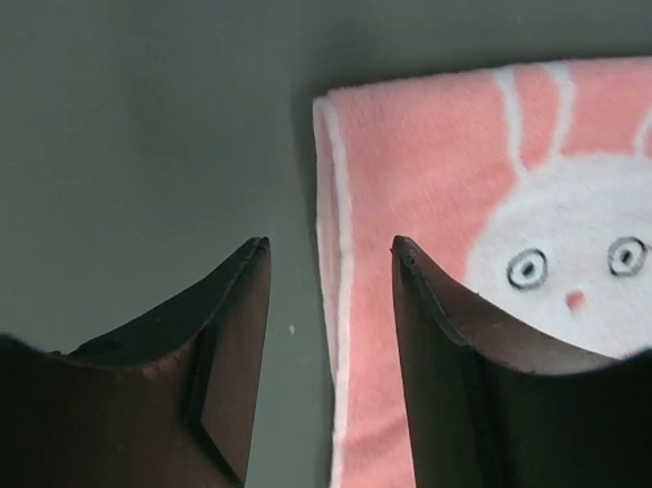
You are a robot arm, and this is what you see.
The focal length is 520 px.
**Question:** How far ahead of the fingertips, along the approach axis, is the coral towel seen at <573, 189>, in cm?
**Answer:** About 6.7 centimeters along the axis.

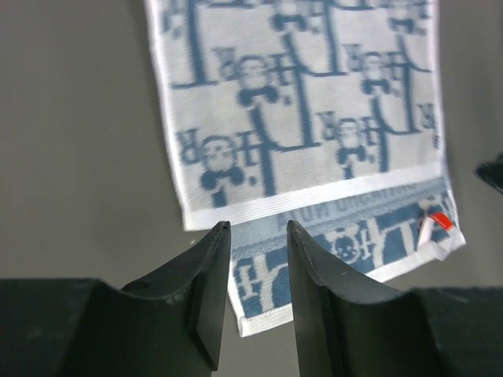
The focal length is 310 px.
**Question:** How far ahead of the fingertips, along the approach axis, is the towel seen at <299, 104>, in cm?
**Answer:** About 12.9 centimeters along the axis.

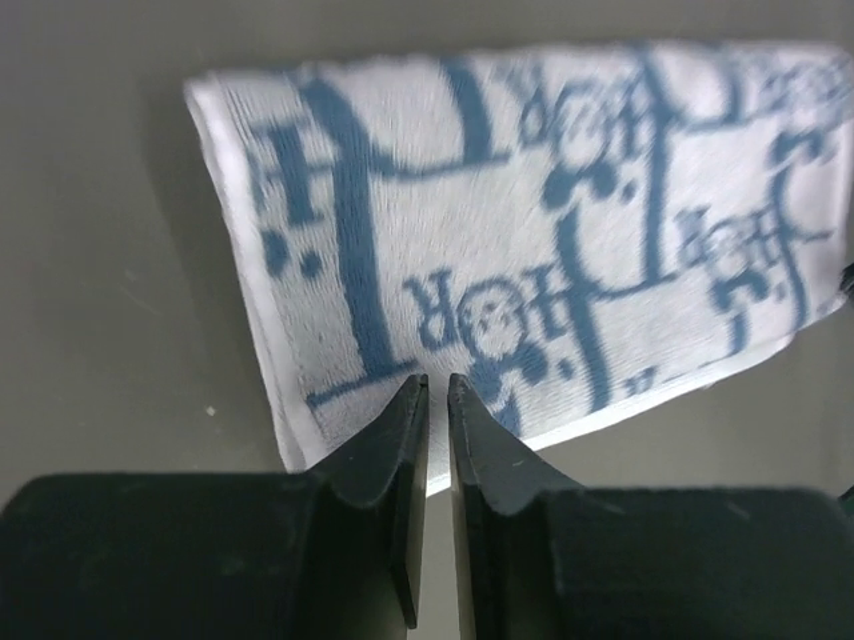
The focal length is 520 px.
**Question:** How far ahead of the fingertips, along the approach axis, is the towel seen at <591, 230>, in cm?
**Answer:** About 5.6 centimeters along the axis.

